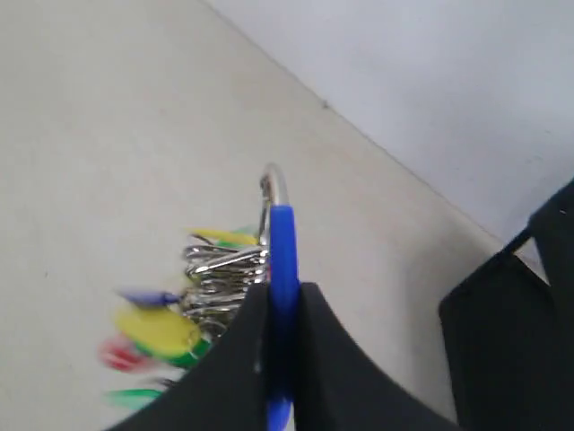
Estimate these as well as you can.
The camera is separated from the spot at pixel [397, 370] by 42 cm.
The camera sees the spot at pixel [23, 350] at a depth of 37 cm.
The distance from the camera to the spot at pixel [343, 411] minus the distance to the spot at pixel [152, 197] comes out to -42 cm.
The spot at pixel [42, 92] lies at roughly 56 cm from the camera.
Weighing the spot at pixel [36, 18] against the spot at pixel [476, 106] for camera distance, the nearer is the spot at pixel [476, 106].
